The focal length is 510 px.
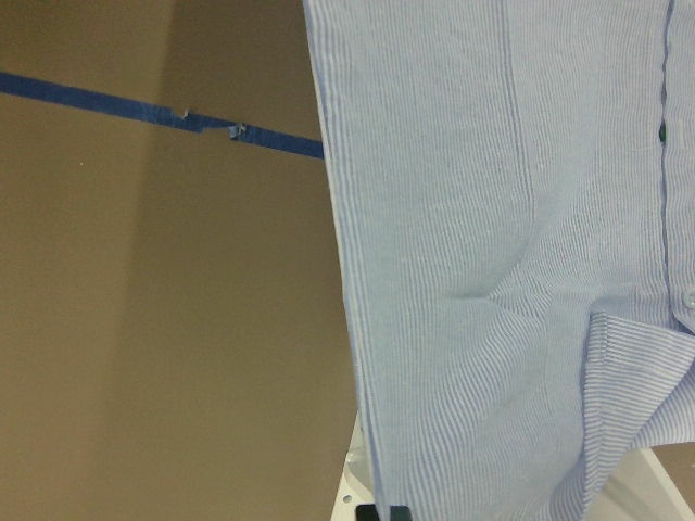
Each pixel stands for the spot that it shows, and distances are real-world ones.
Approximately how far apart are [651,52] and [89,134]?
0.32m

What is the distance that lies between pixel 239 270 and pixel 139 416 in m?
0.11

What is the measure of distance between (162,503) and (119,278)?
14.9 centimetres

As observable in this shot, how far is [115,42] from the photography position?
25.6 cm

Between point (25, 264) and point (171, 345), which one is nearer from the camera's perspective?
point (25, 264)

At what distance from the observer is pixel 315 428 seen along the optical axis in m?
0.34

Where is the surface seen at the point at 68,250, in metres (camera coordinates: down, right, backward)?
(-0.007, -0.149, -0.269)

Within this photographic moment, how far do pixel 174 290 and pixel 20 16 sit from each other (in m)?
0.15

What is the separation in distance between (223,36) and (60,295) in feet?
0.54

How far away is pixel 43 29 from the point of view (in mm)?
247

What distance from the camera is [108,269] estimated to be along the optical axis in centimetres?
27.7

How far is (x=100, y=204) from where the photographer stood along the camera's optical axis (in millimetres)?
268

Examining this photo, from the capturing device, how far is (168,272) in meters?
0.29

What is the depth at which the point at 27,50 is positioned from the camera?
247 mm

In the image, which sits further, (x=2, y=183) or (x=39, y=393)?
(x=39, y=393)

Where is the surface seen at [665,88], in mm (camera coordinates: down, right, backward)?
(-106, 191, -304)

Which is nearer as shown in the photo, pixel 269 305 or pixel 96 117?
pixel 96 117

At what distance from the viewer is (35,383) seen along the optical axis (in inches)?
11.04

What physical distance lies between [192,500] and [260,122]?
24.1 centimetres

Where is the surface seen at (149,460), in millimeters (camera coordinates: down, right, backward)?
(121, -122, -310)

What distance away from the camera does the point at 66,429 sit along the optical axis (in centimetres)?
29.1
